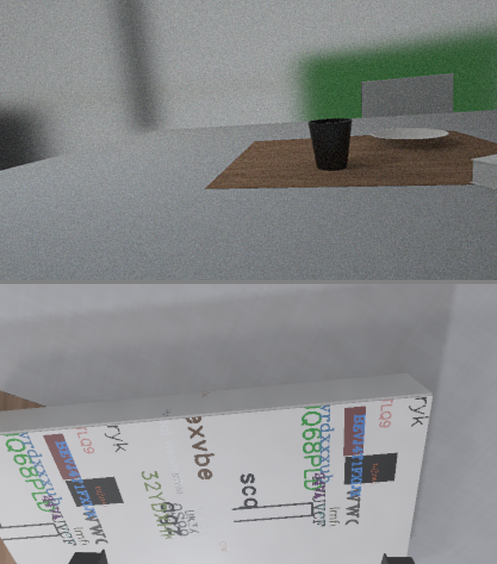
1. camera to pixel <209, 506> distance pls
I'd estimate 181 millimeters.
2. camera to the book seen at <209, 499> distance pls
I'd estimate 179 millimeters.
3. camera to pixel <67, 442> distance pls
I'd estimate 166 millimeters.
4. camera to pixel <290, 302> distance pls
I'd estimate 167 millimeters.
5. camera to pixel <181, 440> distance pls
I'd estimate 165 millimeters.
